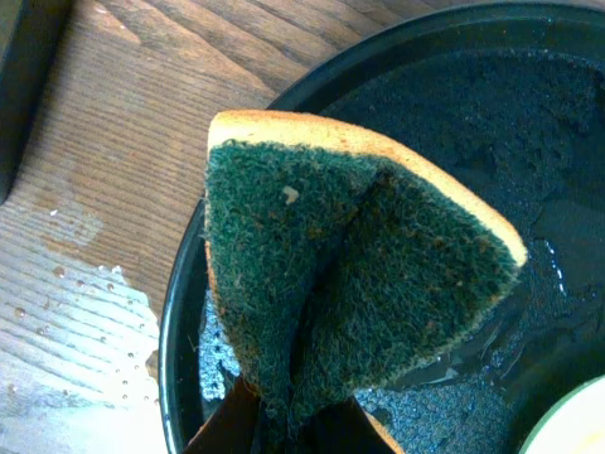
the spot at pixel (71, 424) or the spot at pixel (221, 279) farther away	The spot at pixel (71, 424).
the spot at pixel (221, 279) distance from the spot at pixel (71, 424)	8in.
